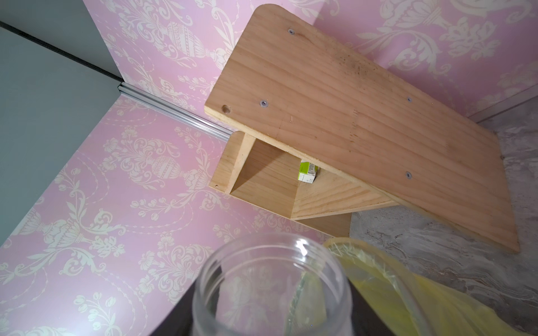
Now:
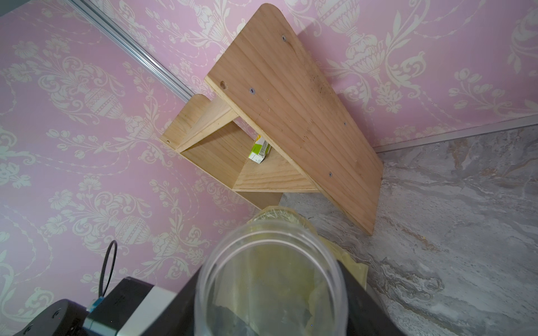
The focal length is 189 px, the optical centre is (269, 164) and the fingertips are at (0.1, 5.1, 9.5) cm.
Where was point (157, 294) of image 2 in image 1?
out of view
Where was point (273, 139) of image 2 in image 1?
[305, 152]
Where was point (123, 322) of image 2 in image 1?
out of view
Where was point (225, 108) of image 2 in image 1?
[244, 135]
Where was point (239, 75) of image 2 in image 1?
[243, 91]
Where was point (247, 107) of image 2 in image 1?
[261, 124]
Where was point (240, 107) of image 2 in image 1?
[252, 128]
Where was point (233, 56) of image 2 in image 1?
[232, 73]
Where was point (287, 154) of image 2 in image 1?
[331, 166]
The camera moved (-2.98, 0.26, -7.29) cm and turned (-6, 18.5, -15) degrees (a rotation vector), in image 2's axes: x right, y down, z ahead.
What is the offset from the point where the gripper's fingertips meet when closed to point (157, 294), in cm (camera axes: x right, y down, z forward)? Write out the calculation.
In image 1: out of view, so can't triangulate
Estimated depth: about 12.7 cm
Right of the camera: about -7.6 cm
Down from the camera: about 8.1 cm
From the fingertips = (right, down, depth) - fingertips = (-7.6, 8.1, 12.7) - (0.1, 5.1, 9.5) = (-7.7, 3.0, 3.2) cm
Between the fingers? no
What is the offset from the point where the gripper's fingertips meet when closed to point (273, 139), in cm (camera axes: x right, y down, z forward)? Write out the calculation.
In image 1: (305, 152)
Lens distortion: small
With the camera's turn undone = (305, 152) rotated by (6, -18.5, 15) degrees = (249, 134)
Disparity in x = 249 - 273 = -24 px
Pixels from centre = 249 - 269 = -20 px
Depth = (focal length * move right - pixels from centre * move ahead) / disparity = (189 * (-2.98) - (-20) * (-7.29)) / (-24) = (-563.22 - 145.8) / (-24) = -709.02 / (-24) = 29.5 cm
Right of the camera: about 0.6 cm
Down from the camera: about -3.7 cm
From the fingertips = (right, down, depth) - fingertips = (0.6, -3.7, 29.5) - (0.1, 5.1, 9.5) = (0.5, -8.8, 20.0) cm
Between the fingers? no
